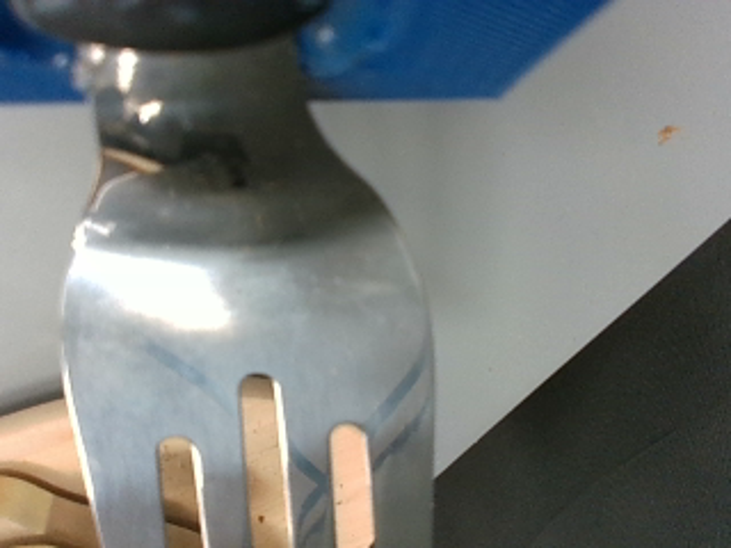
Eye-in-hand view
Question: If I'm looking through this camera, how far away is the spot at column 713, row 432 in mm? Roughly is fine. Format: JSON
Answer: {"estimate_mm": 338}

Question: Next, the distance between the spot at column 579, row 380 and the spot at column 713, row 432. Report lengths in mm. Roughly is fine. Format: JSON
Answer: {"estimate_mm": 74}

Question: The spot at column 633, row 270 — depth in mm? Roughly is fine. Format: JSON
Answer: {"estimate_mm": 206}

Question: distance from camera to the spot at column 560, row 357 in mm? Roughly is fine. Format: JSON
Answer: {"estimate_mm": 221}

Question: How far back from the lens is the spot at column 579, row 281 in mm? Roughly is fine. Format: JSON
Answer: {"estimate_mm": 204}

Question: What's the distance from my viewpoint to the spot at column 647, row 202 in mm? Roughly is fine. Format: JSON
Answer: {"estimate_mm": 192}

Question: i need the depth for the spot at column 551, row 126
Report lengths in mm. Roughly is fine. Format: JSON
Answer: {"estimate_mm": 172}

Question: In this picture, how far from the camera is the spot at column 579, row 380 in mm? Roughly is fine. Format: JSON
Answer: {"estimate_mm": 392}

